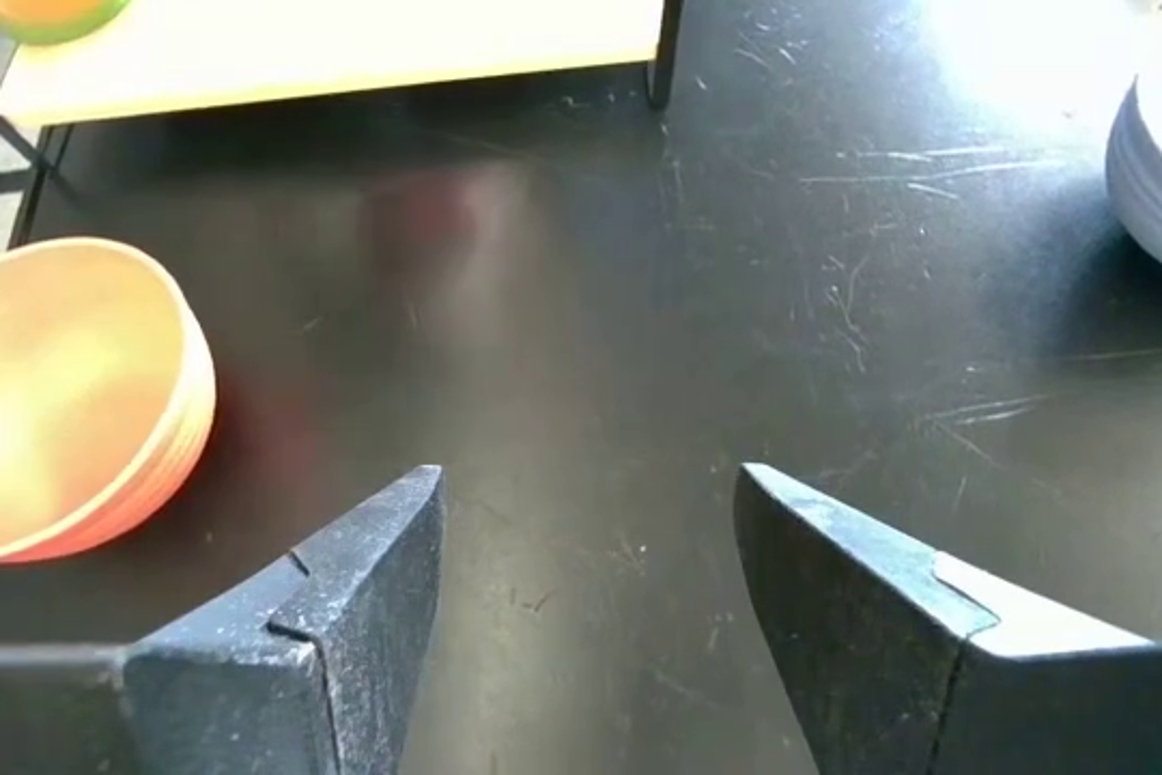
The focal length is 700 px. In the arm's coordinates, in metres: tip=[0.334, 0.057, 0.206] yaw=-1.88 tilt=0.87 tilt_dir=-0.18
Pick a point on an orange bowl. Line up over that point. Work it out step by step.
Orange bowl: at (31, 410)
Where the gripper would land: (642, 669)
Error right in the picture ≈ -0.293 m
Error up in the picture ≈ 0.121 m
Picture right, in the arm's axes = (cos(yaw), sin(yaw)) = (cos(-1.88), sin(-1.88)) = (-0.304, -0.953)
Picture up, in the arm's axes = (-sin(yaw), cos(yaw)) = (0.953, -0.304)
Move = error right × picture right + error up × picture up = -0.293 × (-0.304, -0.953) + 0.121 × (0.953, -0.304) = (0.204, 0.242) m
New position = tip + move = (0.334, 0.057) + (0.204, 0.242) = (0.538, 0.299) m
Distance to move = √(0.204² + 0.242²) = 0.317 m
Lined up before moving (within 0.02 m)? 0.317 ≥ 0.02, so no
